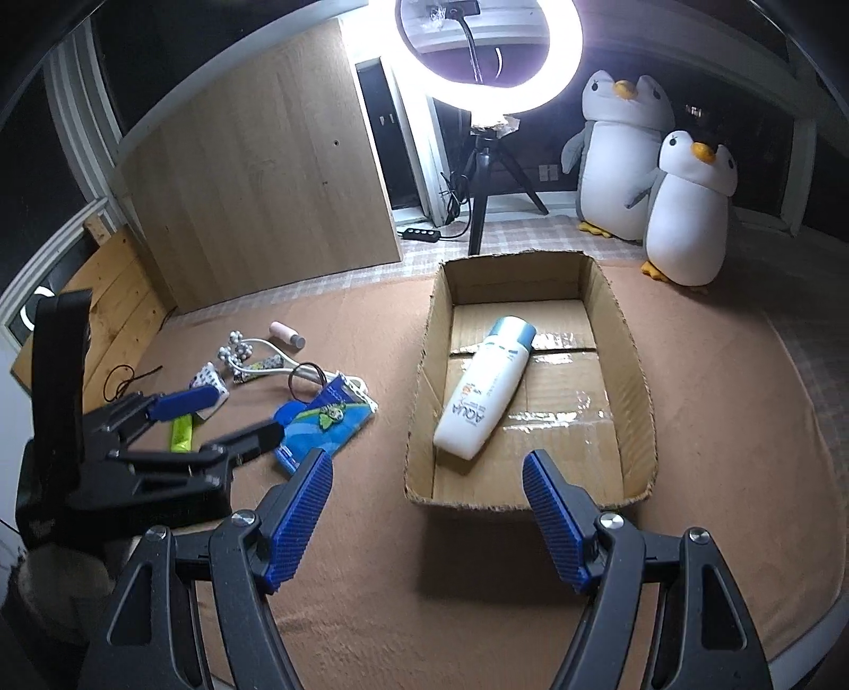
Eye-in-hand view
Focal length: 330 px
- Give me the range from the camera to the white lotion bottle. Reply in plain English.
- The white lotion bottle sits 27.1 centimeters from the camera.
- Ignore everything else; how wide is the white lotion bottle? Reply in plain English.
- The width of the white lotion bottle is 4.6 centimeters.
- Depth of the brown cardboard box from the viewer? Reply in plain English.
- Measured from the camera, the brown cardboard box is 21.9 centimeters away.
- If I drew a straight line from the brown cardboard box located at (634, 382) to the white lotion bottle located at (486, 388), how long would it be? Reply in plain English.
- The brown cardboard box and the white lotion bottle sit about 12.5 centimeters from each other.
